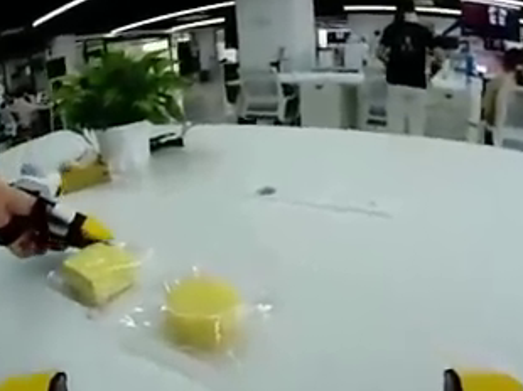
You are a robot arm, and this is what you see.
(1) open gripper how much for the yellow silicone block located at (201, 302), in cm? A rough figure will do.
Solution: Close to 8 centimeters.
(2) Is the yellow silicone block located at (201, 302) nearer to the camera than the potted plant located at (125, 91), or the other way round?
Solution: The yellow silicone block, I think.
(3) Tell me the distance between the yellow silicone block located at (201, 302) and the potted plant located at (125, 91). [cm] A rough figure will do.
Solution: Just about 67 centimeters.
